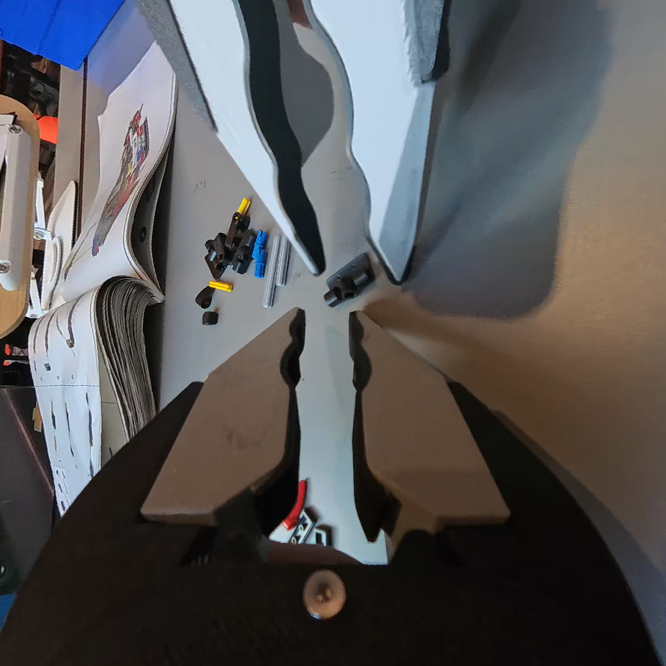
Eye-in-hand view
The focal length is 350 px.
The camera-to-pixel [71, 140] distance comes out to 571 millimetres.
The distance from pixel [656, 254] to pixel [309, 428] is 137 millimetres.
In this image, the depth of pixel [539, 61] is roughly 121 millimetres.
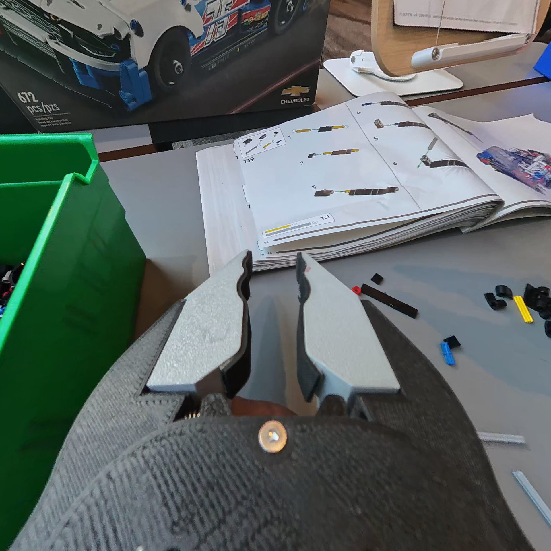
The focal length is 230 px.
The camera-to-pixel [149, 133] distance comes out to 313 millimetres.
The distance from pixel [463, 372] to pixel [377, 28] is 375 millimetres.
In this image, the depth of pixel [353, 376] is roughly 66 millimetres.
